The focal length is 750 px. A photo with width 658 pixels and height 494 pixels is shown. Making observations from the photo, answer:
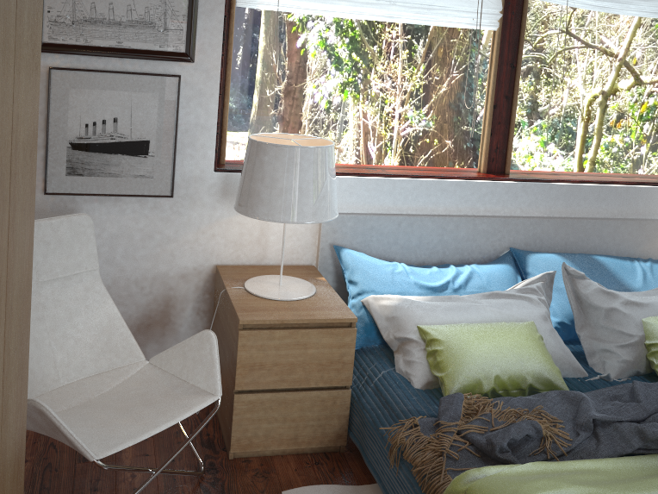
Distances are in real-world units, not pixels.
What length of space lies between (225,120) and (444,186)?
3.39ft

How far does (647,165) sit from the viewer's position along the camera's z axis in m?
3.85

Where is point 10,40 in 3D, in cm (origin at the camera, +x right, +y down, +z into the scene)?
(-46, -29, 103)

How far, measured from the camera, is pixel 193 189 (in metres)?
3.10

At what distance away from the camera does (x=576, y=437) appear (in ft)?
7.82

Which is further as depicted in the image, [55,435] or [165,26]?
[165,26]

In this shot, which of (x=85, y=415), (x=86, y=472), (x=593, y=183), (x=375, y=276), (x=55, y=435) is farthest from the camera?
(x=593, y=183)

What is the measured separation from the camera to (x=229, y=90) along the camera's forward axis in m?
3.15

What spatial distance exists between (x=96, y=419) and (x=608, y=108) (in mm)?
2748

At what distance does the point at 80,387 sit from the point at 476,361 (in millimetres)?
1345

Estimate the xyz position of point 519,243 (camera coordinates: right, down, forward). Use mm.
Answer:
(883, -23, 3562)

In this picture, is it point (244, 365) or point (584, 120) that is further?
point (584, 120)

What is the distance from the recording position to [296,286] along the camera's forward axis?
299 cm

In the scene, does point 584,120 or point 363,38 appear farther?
point 584,120

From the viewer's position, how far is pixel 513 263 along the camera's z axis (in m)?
3.47

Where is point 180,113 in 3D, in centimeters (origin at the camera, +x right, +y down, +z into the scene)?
(-60, -54, 300)

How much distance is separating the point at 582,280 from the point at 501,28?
1.18 metres

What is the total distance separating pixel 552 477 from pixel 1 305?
155cm

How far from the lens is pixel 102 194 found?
2.97 meters

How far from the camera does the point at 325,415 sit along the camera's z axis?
9.29 feet

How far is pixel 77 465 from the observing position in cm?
267

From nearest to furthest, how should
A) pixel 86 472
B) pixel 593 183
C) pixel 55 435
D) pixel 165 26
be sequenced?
pixel 55 435
pixel 86 472
pixel 165 26
pixel 593 183

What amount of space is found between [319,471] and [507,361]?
756mm
